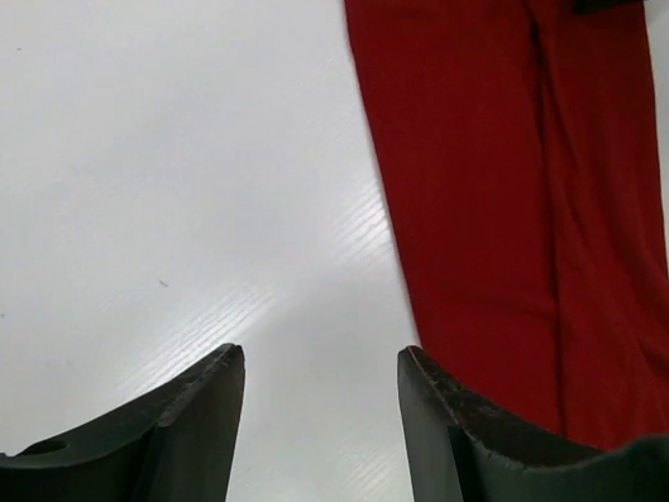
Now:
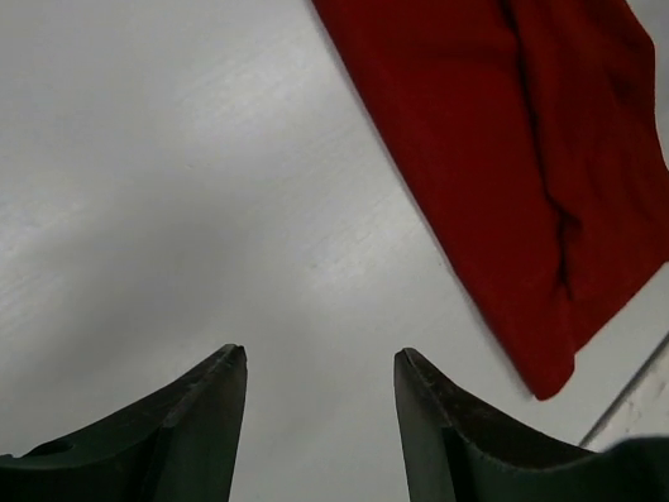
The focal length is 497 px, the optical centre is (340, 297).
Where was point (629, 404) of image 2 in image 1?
out of view
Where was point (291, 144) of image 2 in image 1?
hidden
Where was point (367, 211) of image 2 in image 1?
hidden
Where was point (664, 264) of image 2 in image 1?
out of view
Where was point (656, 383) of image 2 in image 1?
out of view
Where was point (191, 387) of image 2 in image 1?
on the gripper
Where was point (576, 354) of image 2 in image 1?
out of view
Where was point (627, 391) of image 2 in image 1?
out of view
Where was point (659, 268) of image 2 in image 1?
out of view
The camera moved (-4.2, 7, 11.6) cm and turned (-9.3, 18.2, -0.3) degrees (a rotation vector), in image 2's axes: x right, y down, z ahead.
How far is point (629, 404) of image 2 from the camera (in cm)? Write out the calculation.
Match in image 1: out of view, so can't triangulate
Depth ~ 38.9 cm
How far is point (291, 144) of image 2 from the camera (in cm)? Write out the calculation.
Match in image 1: hidden, so can't triangulate
Depth ~ 25.0 cm
